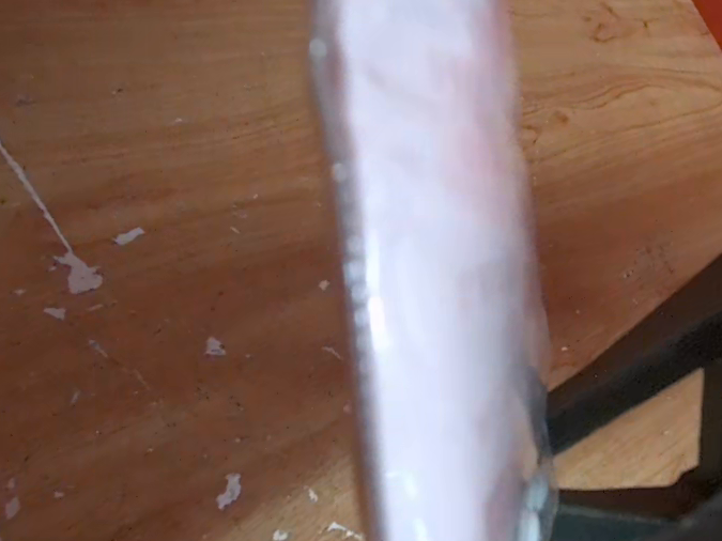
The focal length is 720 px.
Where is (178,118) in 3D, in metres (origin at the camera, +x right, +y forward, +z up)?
(-0.064, 0.277, 0.050)

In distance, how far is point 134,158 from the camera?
0.260 m

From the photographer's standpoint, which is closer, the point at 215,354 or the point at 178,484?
the point at 178,484

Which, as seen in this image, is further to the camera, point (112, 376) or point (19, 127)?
point (19, 127)

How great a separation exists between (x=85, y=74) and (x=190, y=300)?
8.4cm

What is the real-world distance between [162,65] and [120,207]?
6.3 cm

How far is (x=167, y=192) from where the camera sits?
10.22 inches

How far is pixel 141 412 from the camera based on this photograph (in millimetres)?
220

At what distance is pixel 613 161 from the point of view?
41.7 cm

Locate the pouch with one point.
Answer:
(429, 247)

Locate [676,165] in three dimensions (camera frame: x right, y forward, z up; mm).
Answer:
(207, 454, 64)

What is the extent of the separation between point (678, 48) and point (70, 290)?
483 millimetres

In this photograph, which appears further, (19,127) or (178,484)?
(19,127)

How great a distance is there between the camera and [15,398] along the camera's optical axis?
0.206 metres

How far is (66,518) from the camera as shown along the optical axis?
0.198 m

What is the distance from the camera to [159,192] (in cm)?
25.9

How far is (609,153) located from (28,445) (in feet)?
1.117

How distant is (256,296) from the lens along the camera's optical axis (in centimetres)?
25.7
